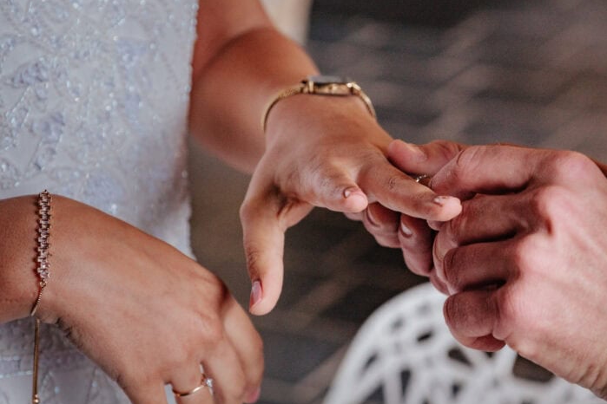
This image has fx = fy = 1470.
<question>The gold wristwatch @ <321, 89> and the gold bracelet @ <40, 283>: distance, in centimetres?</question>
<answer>They're about 22.5 centimetres apart.</answer>
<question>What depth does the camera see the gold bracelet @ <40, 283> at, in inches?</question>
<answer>The gold bracelet @ <40, 283> sits about 27.4 inches away.</answer>
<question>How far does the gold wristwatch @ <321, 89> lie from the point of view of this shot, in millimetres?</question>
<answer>I'd estimate 855 millimetres.</answer>
